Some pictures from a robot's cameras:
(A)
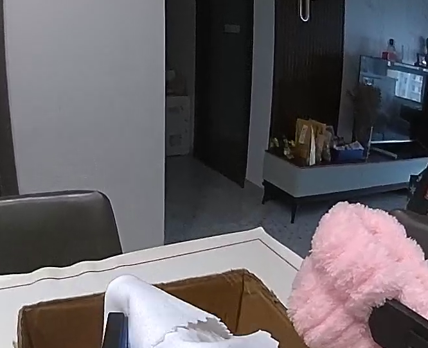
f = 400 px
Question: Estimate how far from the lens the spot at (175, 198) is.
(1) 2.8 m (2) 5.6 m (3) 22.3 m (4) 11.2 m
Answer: 1

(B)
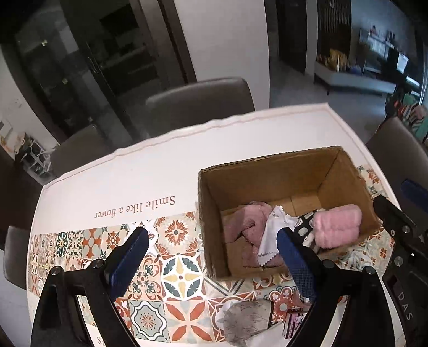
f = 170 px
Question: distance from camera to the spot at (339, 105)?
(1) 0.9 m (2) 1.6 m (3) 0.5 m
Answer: 2

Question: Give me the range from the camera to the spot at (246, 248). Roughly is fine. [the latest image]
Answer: 0.3 m

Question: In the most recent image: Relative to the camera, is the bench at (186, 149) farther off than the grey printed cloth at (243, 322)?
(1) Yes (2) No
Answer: 1

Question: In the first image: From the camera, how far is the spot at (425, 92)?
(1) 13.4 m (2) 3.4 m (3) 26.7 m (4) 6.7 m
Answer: 2

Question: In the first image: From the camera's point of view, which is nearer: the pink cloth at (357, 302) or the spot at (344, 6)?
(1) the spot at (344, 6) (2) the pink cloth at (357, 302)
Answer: 2

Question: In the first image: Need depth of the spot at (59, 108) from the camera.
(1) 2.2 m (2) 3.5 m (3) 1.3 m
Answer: 3

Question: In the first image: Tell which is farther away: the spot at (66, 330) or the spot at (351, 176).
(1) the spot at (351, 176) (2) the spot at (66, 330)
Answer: 1

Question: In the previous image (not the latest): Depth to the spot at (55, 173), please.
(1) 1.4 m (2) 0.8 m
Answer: 1

